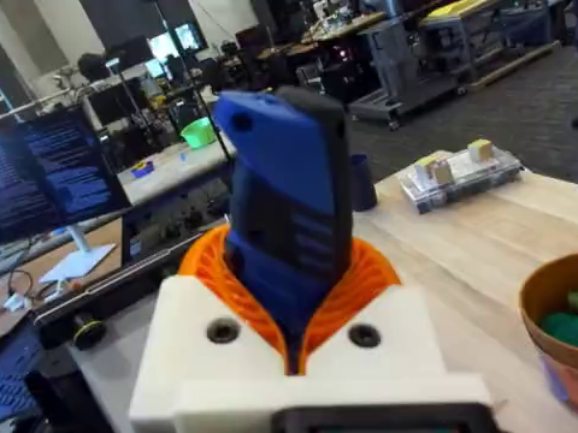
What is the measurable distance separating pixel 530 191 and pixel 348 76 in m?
3.81

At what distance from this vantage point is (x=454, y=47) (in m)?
3.87

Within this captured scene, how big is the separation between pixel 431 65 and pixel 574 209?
3804 mm

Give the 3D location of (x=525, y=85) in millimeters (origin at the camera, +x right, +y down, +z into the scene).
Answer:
(1771, -981, 3318)

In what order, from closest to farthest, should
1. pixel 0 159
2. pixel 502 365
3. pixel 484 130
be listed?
pixel 502 365 < pixel 0 159 < pixel 484 130

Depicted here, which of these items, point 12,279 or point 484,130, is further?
point 484,130

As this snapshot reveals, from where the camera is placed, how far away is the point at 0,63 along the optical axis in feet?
10.71

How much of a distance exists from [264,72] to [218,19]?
771 millimetres

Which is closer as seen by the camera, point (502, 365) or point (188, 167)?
point (502, 365)

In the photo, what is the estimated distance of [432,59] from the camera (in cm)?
402.4

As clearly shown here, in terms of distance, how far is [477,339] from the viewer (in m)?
0.50

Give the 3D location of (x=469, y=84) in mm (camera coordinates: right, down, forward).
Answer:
(1476, -1085, 3630)

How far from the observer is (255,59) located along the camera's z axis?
15.138 ft

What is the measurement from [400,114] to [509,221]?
3.20 m

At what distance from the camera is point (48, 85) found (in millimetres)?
3801

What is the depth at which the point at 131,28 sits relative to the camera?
13.580ft

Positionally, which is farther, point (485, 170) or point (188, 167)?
point (188, 167)

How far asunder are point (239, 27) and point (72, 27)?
1.65m

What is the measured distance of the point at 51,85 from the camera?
3.81 m

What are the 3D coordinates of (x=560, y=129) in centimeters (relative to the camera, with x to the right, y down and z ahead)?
(153.2, -49.4, 250.8)

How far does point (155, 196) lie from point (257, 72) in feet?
10.79

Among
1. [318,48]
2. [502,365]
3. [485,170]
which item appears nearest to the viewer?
[502,365]

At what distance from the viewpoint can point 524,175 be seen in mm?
764
